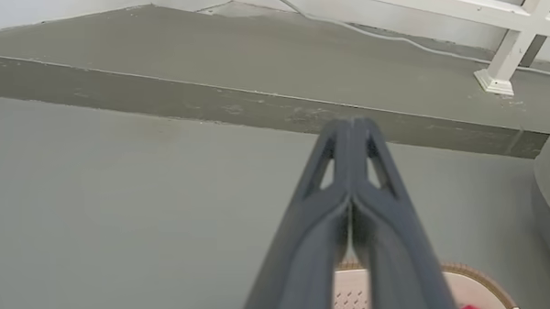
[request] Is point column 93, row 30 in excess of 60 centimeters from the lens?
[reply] yes
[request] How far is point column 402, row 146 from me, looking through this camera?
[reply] Depth: 82.3 centimeters.
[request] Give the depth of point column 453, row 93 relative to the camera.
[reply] The depth is 86.1 centimeters.
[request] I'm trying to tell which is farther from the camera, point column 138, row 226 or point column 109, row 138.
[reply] The farther one is point column 109, row 138.
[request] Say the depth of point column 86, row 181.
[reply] 65.4 centimeters, roughly.
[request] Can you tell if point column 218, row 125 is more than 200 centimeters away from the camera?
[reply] no
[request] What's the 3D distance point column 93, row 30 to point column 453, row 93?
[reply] They're about 67.9 centimeters apart.
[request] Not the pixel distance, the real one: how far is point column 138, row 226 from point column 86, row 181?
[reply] Around 10.5 centimeters.
